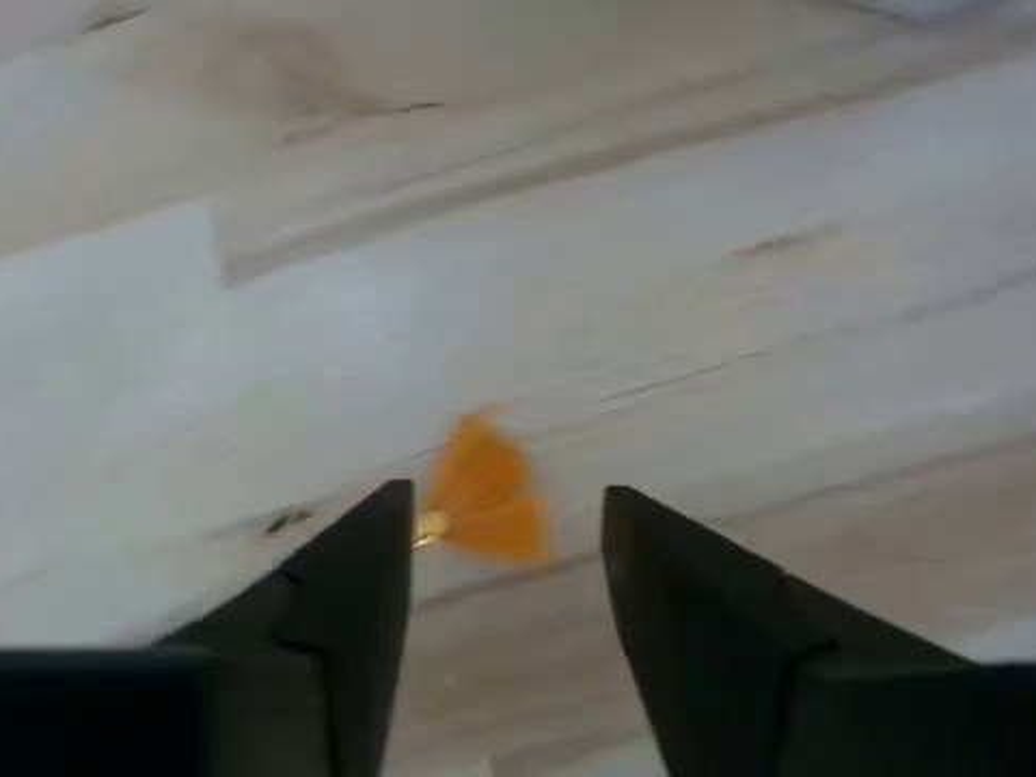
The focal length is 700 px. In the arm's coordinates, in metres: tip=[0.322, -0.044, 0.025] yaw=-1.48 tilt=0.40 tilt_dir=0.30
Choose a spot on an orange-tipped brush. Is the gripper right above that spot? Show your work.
Orange-tipped brush: at (484, 510)
Spot straight below the gripper: (512, 486)
Gap right in the picture ≈ -0.005 m
Gap up in the picture ≈ -0.005 m
Picture right, in the arm's axes = (cos(yaw), sin(yaw)) = (cos(-1.48), sin(-1.48)) = (0.091, -0.996)
Picture up, in the arm's axes = (-sin(yaw), cos(yaw)) = (0.996, 0.091)
Move = gap right × picture right + gap up × picture up = -0.005 × (0.091, -0.996) + (-0.005) × (0.996, 0.091) = (-0.005, 0.005) m
Goal = tip + move = (0.322, -0.044) + (-0.005, 0.005) = (0.317, -0.039) m
Length of the move = √((-0.005)² + 0.005²) = 0.007 m
Lined up (within 0.02 m)? 0.007 < 0.02, so yes
